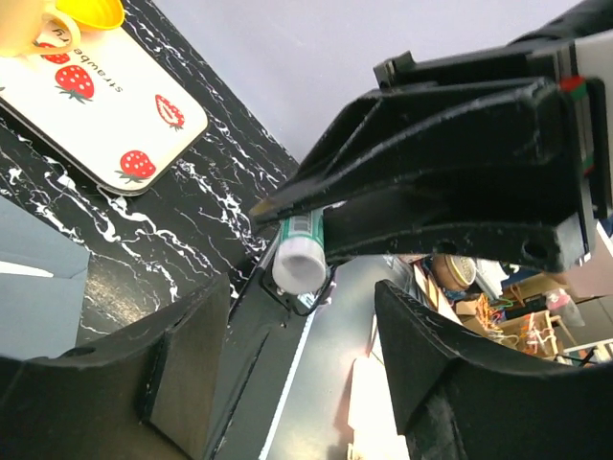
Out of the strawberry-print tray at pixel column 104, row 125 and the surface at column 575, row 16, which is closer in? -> The surface at column 575, row 16.
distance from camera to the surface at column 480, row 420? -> 60 mm.
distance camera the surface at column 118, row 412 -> 60 mm.
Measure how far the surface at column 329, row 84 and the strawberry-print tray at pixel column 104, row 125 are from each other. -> 453 mm.
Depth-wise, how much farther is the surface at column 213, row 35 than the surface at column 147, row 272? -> 314 mm.
